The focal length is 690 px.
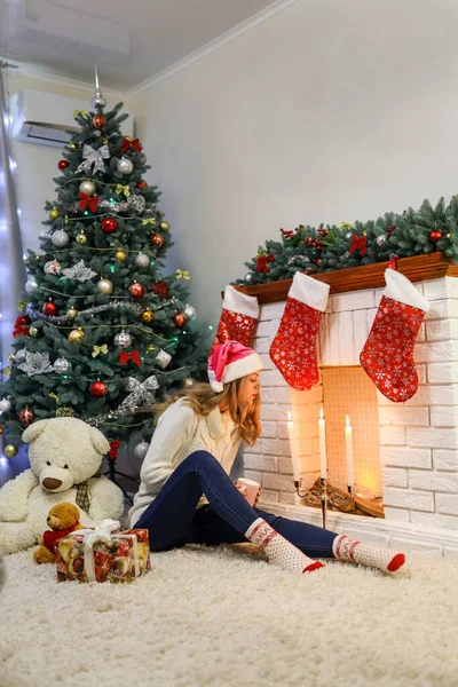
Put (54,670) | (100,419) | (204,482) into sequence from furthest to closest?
(100,419)
(204,482)
(54,670)

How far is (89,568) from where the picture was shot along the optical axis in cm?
226

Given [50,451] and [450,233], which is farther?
[50,451]

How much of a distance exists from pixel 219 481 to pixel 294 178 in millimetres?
1848

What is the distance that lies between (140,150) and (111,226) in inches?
21.6

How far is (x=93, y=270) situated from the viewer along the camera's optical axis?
3426 mm

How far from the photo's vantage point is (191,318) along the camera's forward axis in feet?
12.6

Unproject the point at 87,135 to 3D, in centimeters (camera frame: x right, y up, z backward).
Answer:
(-75, 110, -364)

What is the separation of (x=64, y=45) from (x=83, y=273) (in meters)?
1.51

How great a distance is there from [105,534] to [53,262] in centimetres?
167

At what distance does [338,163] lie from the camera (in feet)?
11.0

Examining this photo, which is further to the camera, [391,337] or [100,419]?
[100,419]

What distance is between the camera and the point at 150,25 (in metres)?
3.80

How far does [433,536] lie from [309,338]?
956 millimetres

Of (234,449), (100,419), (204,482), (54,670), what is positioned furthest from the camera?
(100,419)

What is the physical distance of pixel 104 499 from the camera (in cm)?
314

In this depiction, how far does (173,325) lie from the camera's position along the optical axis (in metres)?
3.63

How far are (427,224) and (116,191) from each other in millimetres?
1720

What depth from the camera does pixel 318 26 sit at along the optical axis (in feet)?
11.3

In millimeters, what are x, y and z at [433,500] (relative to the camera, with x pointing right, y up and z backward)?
(760, -586, -2553)

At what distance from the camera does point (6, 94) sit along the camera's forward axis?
425 centimetres

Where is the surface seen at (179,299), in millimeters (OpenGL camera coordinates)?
(-273, 242, -3764)
